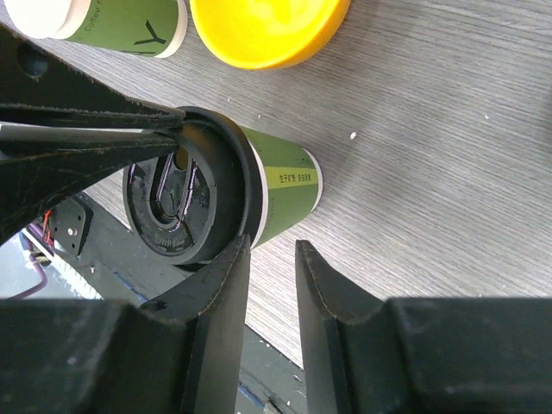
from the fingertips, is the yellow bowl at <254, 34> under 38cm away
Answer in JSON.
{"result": true}
